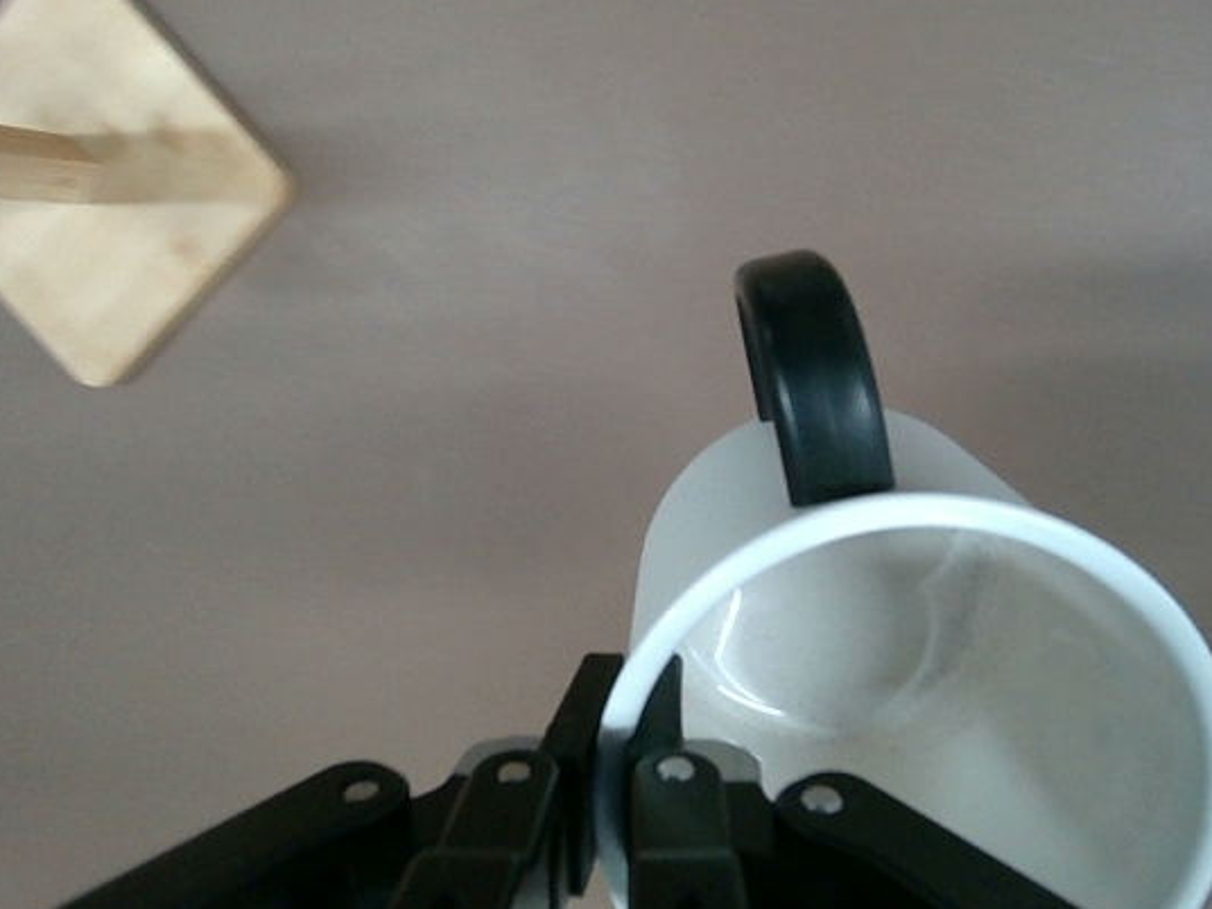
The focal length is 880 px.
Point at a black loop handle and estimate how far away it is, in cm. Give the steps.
Pixel: (815, 383)
Endpoints: (789, 254), (837, 498)
Apparent span = sqrt((837 - 789)**2 + (498 - 254)**2) = 249 px
True span ~ 4.0 cm
Depth = focal length * true span / apparent span = 880 * 4.0 / 249 = 14.1 cm
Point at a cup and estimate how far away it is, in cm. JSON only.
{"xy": [876, 618], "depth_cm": 20.5}
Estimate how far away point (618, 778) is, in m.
0.130
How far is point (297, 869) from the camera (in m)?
0.098
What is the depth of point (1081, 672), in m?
0.166
